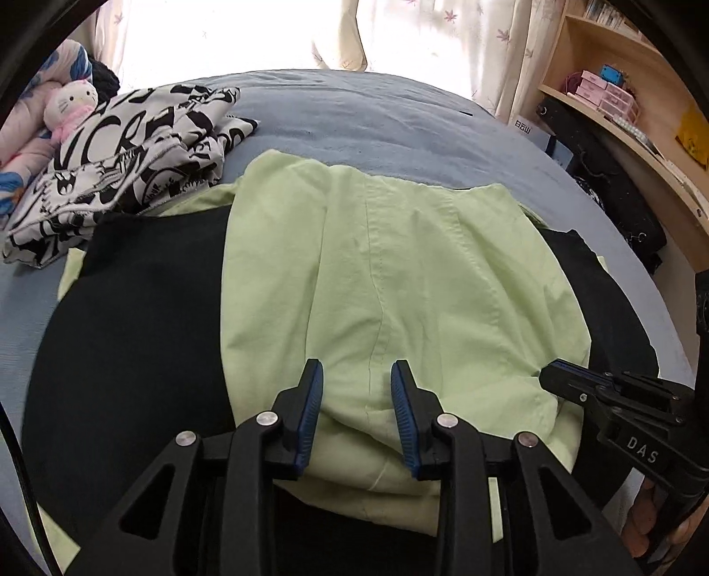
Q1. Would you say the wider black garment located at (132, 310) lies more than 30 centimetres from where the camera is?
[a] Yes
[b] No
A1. b

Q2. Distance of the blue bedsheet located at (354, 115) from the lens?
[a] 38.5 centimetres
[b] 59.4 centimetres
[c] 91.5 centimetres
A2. a

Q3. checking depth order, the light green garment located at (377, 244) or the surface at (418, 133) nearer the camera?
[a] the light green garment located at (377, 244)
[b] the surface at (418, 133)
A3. a

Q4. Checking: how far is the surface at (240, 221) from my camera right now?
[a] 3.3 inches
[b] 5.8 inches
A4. b

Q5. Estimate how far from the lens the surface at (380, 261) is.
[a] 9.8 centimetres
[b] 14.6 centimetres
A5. b

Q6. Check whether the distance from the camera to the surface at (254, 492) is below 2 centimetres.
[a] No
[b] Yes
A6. a

